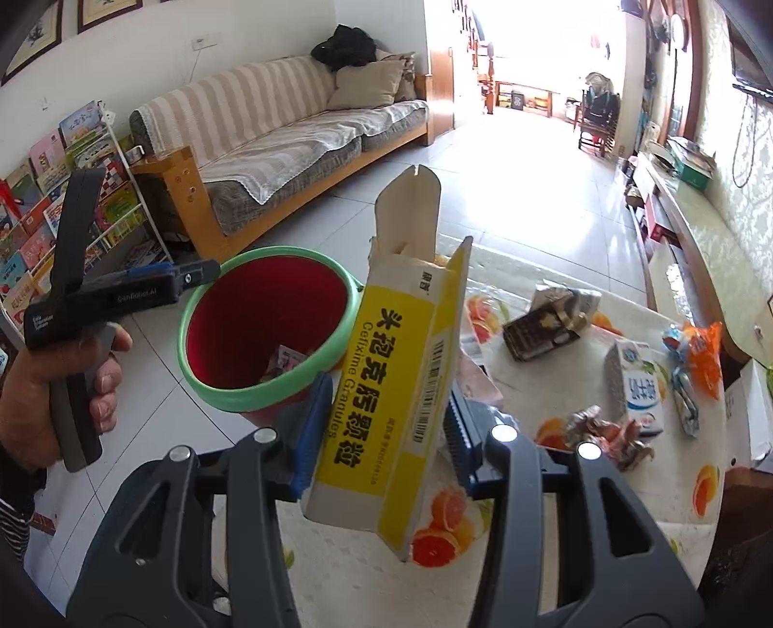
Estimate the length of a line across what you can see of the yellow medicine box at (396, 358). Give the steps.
Actual span ≈ 3.6 cm
Edge pixels: (348, 347), (454, 373)
Apparent span = √((454 − 348)² + (373 − 347)²) = 109 px
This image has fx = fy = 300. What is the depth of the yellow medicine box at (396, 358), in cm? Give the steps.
Depth = focal length × actual span ÷ apparent span = 300 × 3.6 ÷ 109 = 9.9 cm
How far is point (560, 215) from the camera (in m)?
1.314
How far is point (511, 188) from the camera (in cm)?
151.8
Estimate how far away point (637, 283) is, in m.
0.945
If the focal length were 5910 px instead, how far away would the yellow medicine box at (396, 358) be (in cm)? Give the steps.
Depth = focal length × actual span ÷ apparent span = 5910 × 3.6 ÷ 109 = 195.2 cm
